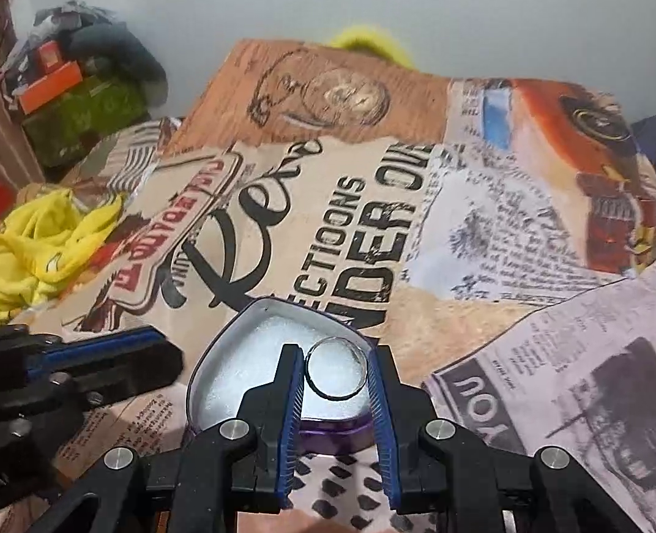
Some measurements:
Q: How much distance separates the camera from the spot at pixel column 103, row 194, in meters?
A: Its depth is about 0.832 m.
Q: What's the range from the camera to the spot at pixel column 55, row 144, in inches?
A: The spot at pixel column 55, row 144 sits about 49.5 in away.
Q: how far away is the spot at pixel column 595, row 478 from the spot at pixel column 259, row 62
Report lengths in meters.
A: Best guess: 0.679 m.
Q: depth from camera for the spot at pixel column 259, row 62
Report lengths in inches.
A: Around 22.4 in.
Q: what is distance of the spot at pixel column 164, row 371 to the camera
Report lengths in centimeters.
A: The spot at pixel column 164, row 371 sits about 12.4 cm away.
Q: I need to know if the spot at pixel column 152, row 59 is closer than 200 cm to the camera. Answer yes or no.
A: Yes
